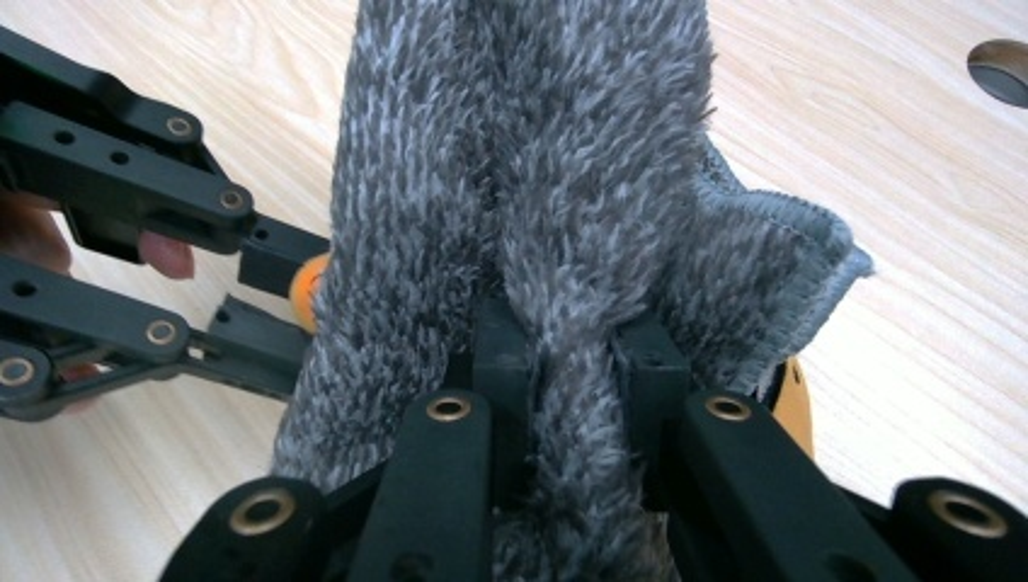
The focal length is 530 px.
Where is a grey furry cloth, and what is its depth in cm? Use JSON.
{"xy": [537, 187], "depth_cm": 8.7}
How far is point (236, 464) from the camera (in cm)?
20.6
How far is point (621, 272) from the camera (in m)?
0.086
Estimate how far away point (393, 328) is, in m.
0.094
